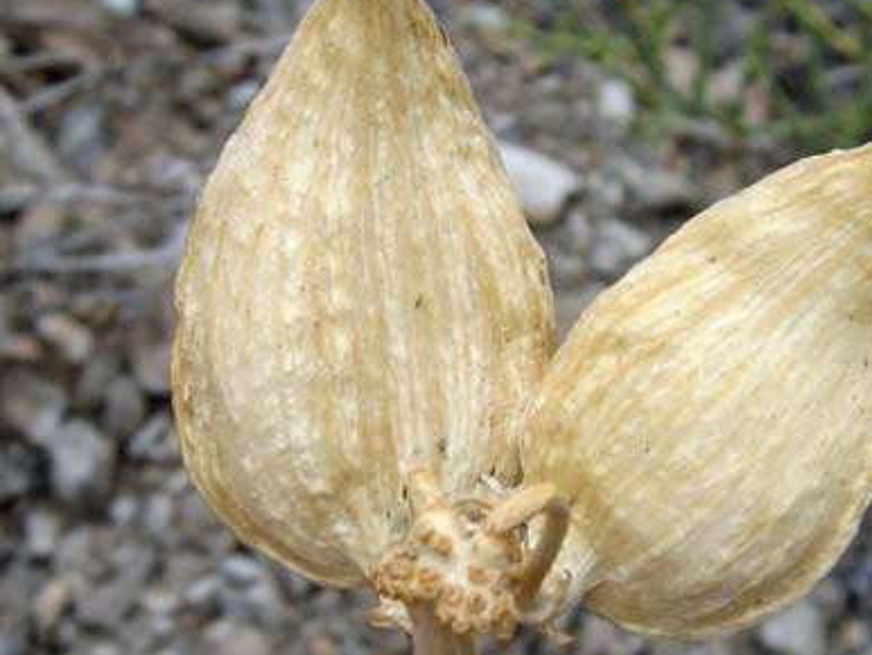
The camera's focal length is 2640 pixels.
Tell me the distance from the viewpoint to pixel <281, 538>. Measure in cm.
Approx. 41.9 cm

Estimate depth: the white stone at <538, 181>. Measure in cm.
Approx. 62.8 cm

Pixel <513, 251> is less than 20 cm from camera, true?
No

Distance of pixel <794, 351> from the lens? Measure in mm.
Approx. 407 mm

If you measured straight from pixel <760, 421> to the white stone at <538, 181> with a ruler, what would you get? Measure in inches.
Approx. 9.0 in

